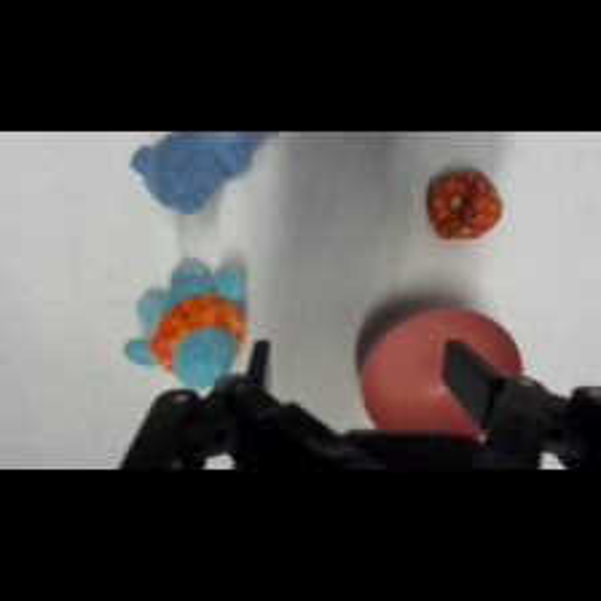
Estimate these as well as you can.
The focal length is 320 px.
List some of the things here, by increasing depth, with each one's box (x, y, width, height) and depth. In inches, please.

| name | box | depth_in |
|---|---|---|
| blue teddy bear | [131, 131, 137, 84] | 11.7 |
| blue orange turtle plush | [123, 260, 124, 129] | 13.1 |
| pink bowl | [362, 309, 161, 128] | 16.6 |

